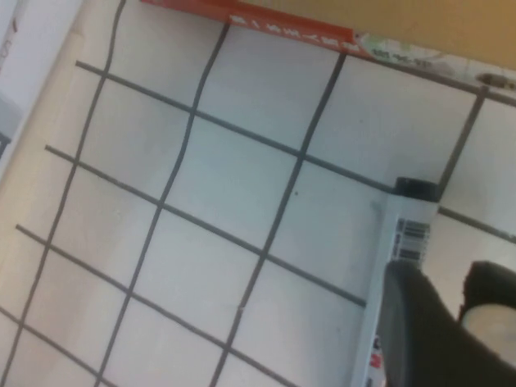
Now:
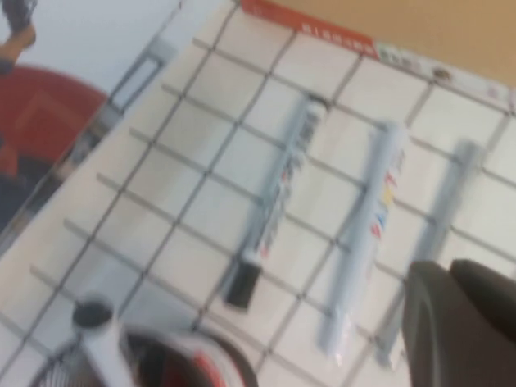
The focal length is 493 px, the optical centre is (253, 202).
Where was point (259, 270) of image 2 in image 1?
out of view
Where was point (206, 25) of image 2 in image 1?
[90, 34]
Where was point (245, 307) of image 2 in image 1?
out of view
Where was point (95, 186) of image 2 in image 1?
out of view
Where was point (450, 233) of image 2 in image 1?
out of view
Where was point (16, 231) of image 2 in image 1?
out of view
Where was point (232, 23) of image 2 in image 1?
[126, 24]
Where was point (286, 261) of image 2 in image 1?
out of view
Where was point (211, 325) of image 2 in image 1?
out of view
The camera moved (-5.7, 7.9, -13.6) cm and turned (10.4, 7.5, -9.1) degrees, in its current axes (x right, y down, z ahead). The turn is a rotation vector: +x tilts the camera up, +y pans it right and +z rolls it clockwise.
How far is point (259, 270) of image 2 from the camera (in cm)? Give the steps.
Match in image 1: out of view, so can't triangulate
Estimated depth ≈ 30.5 cm
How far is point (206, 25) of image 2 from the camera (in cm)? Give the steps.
Match in image 1: (90, 34)
Lens distortion: small
With the camera's turn undone = (90, 34) rotated by (-10.4, -7.5, 9.1) degrees = (47, 95)
Shift in x = 47 - 206 = -159 px
Pixels from centre = 47 - 253 = -206 px
Depth = (focal length * move right - pixels from centre * move ahead) / shift = (493 * (-5.7) - (-206) * (-13.6)) / (-159) = (-2810.1 - 2801.6) / (-159) = -5611.7 / (-159) = 35.3 cm
